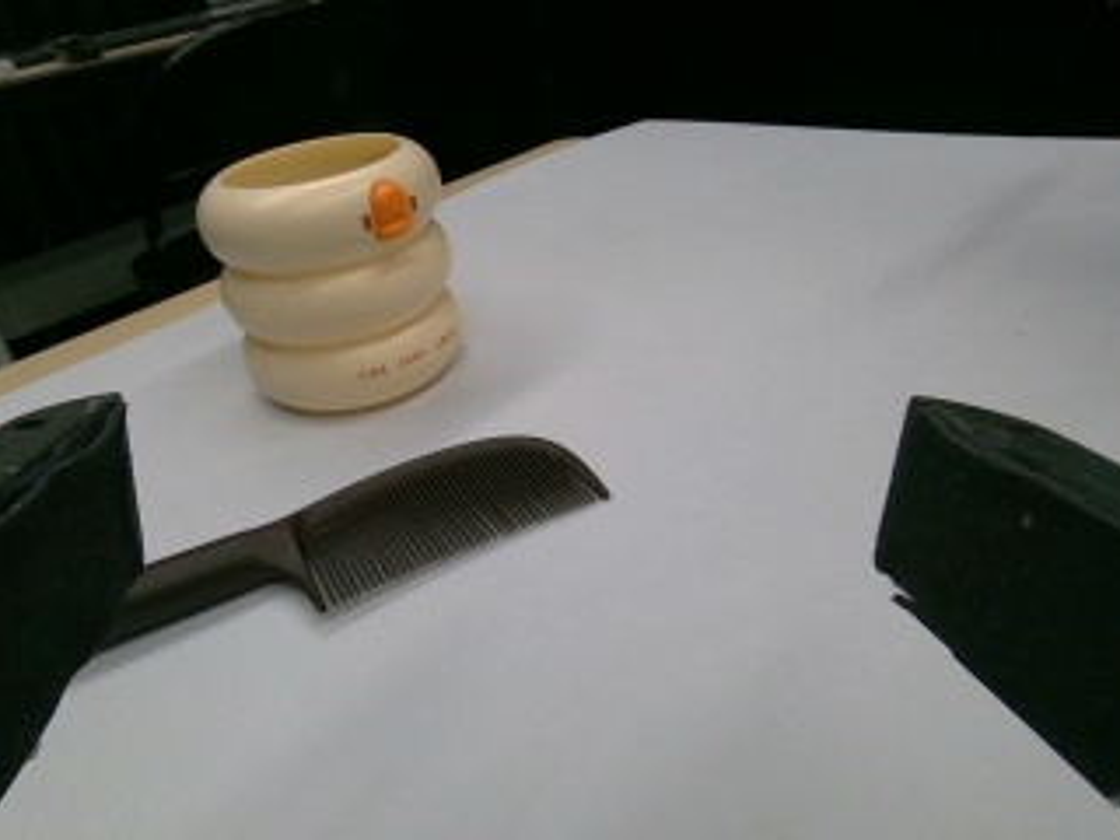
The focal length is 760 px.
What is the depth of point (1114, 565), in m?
0.063
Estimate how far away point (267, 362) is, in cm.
32.6
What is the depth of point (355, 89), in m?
1.103
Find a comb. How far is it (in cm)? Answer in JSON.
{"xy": [495, 484], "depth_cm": 26.5}
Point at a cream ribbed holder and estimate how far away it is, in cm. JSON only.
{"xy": [316, 225], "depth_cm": 28.3}
